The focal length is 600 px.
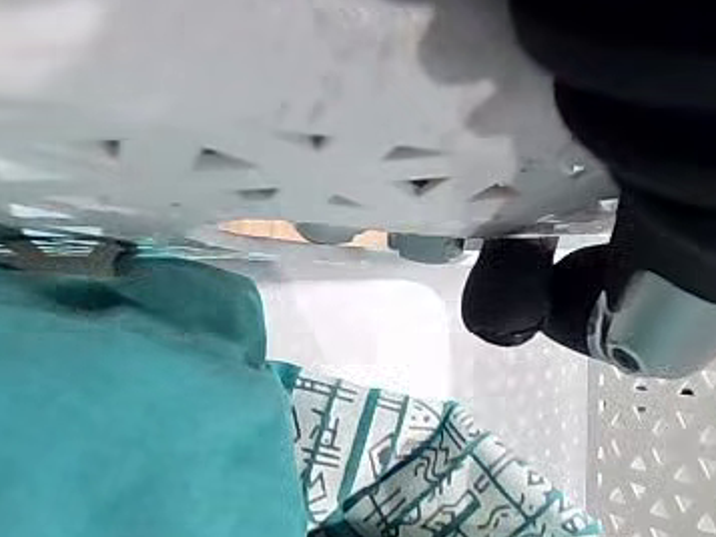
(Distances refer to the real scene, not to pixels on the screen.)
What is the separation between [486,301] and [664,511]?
0.18m

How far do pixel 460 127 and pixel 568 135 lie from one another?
0.044ft

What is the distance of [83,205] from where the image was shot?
0.288ft

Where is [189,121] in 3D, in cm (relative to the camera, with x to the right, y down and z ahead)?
(-1.6, -1.5, 6.4)

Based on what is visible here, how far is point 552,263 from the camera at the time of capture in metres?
0.12

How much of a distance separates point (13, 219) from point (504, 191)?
6.9cm

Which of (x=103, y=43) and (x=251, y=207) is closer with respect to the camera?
(x=103, y=43)

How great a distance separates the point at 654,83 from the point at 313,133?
3.5cm

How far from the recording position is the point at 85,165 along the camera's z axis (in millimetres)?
74

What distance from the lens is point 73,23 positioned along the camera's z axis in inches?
1.99

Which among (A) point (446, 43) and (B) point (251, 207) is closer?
(A) point (446, 43)

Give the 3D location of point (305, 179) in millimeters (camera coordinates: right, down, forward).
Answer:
(-6, -11, 77)

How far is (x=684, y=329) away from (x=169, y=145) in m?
0.07

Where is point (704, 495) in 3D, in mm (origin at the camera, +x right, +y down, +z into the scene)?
(136, 90, 222)

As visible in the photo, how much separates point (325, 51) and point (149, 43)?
0.01 meters

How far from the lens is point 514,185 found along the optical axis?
83mm

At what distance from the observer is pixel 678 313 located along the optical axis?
7.3cm

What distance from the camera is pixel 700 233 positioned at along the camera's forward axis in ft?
0.19

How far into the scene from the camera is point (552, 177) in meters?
0.08

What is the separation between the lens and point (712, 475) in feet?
0.72
